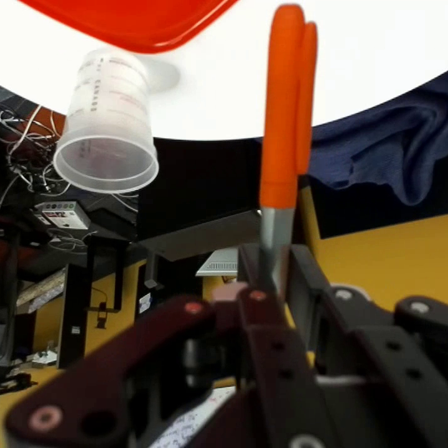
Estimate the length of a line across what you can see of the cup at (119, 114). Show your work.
True size ≈ 13.5 cm
Edge pixels: (97, 192), (136, 55)
Apparent size = √((136 − 97)² + (192 − 55)²) = 142 px
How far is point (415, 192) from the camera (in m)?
0.80
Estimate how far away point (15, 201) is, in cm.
212.9
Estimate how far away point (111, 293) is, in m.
2.77
